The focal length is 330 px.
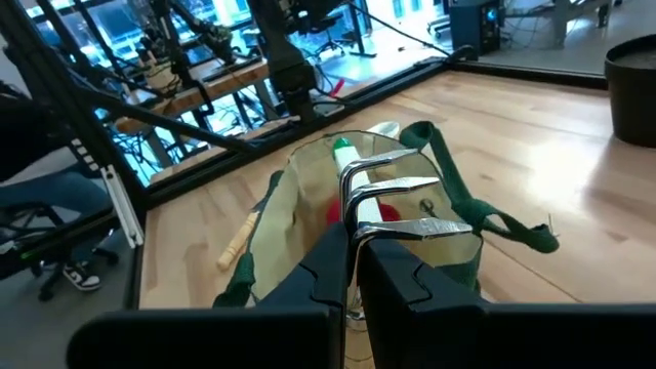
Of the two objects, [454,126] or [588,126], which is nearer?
[588,126]

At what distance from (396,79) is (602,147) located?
48.0 centimetres

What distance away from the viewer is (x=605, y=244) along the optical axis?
0.292 meters

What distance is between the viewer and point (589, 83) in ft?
1.714

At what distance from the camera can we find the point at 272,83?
653 mm

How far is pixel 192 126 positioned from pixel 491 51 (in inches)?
144.02

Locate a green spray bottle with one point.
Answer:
(343,153)

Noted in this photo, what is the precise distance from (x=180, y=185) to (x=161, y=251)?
0.175 metres

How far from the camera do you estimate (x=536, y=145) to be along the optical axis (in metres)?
0.444

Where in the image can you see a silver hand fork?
(395, 190)

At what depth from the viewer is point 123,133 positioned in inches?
57.71

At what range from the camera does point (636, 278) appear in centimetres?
26.0

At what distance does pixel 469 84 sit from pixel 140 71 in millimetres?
1929

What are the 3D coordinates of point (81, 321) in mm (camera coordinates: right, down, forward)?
(-1241, 713, 1670)

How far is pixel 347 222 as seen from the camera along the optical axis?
0.333 feet

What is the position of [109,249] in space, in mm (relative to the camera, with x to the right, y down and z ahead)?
(-1375, 435, 2091)

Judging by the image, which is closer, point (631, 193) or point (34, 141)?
point (631, 193)

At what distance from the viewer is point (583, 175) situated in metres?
0.371

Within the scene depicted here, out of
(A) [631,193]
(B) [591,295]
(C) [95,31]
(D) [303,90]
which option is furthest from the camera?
(C) [95,31]
